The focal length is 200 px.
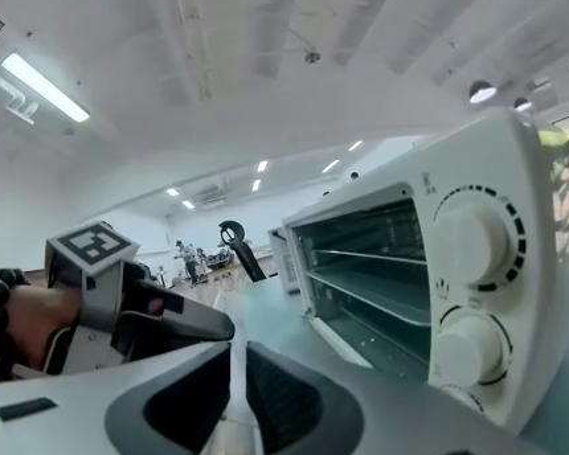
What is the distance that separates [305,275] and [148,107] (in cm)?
342.7

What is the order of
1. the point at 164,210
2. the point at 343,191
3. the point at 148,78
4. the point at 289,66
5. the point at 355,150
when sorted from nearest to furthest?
the point at 343,191
the point at 148,78
the point at 289,66
the point at 164,210
the point at 355,150

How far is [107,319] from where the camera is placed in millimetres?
95

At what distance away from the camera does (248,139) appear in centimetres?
290.5

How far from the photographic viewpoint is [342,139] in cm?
329.1

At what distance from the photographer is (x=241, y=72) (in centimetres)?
268.1

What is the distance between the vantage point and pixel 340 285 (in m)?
0.293

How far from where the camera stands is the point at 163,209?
4817 millimetres

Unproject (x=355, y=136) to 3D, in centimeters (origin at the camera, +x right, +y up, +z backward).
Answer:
(125.6, 155.2, -335.2)

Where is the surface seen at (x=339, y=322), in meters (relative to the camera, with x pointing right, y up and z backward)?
(0.120, -0.193, -0.394)

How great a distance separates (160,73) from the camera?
1.947 meters

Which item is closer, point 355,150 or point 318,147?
point 318,147

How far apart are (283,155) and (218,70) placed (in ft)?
5.320

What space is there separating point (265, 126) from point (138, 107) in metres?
1.978

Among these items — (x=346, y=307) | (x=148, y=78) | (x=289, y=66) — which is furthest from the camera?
(x=289, y=66)

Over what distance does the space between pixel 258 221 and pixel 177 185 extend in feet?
9.955

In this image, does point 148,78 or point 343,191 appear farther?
point 148,78

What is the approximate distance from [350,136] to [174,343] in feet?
12.464

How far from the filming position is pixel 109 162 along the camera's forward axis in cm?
233.1

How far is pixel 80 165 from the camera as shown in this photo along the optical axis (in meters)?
2.177

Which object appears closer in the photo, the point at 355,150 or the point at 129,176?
the point at 129,176

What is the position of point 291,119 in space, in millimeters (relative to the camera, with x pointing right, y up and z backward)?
(168, 1737, -3084)

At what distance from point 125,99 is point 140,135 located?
625 millimetres
